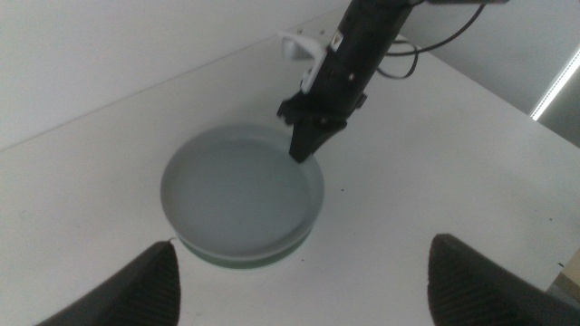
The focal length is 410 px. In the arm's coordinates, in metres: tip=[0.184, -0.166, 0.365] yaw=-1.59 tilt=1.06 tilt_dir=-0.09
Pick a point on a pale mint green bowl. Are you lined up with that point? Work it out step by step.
Pale mint green bowl: pixel (245, 261)
Where the gripper would land if lowered straight down: below the image
Gap right in the image ~ -0.018 m
Gap up in the image ~ 0.164 m
Image right, in the arm's axes = (cos(yaw), sin(yaw)) = (cos(-1.59), sin(-1.59)) = (-0.019, -1.000)
Image up, in the arm's axes = (-sin(yaw), cos(yaw)) = (1.000, -0.019)
Move = gap right * image right + gap up * image up = -0.018 * (-0.019, -1.000) + 0.164 * (1.000, -0.019) = (0.164, 0.015) m
New position = tip + move = (0.184, -0.166) + (0.164, 0.015) = (0.348, -0.151) m
Length of the move = sqrt(0.164**2 + 0.015**2) = 0.165 m
Lined up (within 0.02 m)? 0.165 >= 0.02, so no
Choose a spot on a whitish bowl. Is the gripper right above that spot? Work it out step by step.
Whitish bowl: pixel (236, 196)
Where the gripper would land if lowered straight down: below the image
Gap right in the image ~ -0.033 m
Gap up in the image ~ 0.243 m
Image right, in the arm's axes = (cos(yaw), sin(yaw)) = (cos(-1.59), sin(-1.59)) = (-0.019, -1.000)
Image up, in the arm's axes = (-sin(yaw), cos(yaw)) = (1.000, -0.019)
Move = gap right * image right + gap up * image up = -0.033 * (-0.019, -1.000) + 0.243 * (1.000, -0.019) = (0.244, 0.028) m
New position = tip + move = (0.184, -0.166) + (0.244, 0.028) = (0.428, -0.138) m
Length of the move = sqrt(0.244**2 + 0.028**2) = 0.246 m
Lined up (within 0.02 m)? 0.246 >= 0.02, so no
